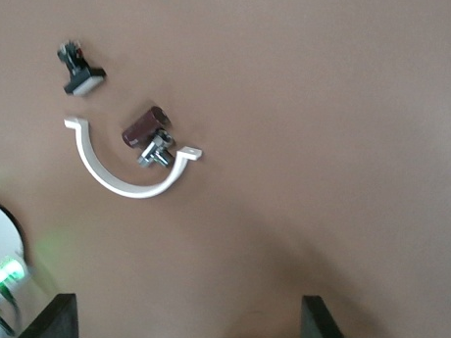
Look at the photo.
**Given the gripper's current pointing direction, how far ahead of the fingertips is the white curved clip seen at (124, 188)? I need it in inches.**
around 15.5in

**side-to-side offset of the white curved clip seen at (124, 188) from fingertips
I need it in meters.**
0.120m left

